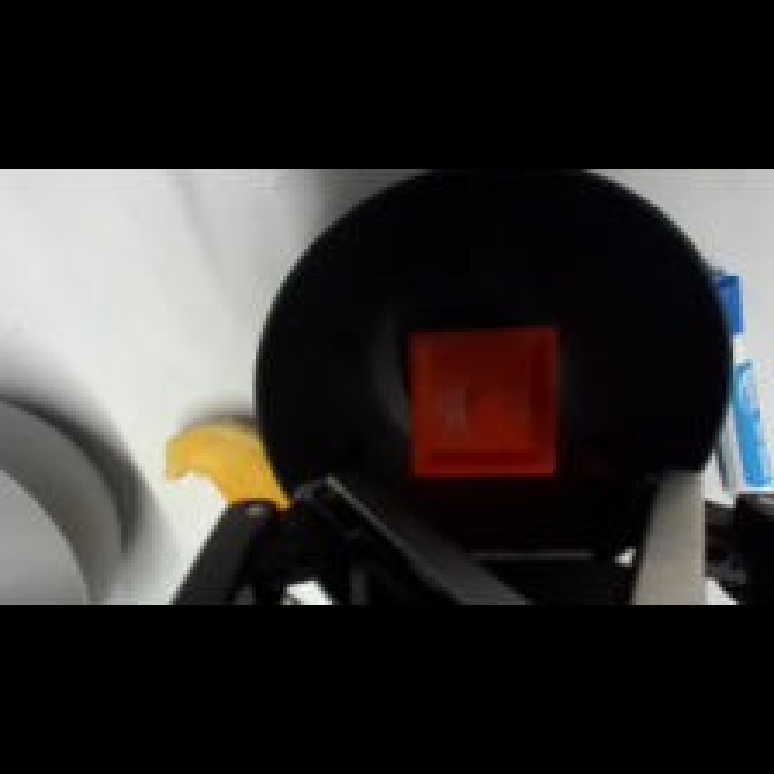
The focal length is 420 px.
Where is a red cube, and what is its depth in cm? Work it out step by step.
Position in the image: (485, 402)
Endpoints: (482, 329), (482, 475)
Apparent span = 475 - 329 = 146 px
Real span ≈ 5.9 cm
Depth = focal length * real span / apparent span = 420 * 5.9 / 146 = 17.0 cm
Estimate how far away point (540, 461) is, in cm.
16.9
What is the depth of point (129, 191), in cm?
19.1
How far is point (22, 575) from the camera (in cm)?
26.1
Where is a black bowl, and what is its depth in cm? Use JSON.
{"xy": [329, 347], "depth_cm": 18.3}
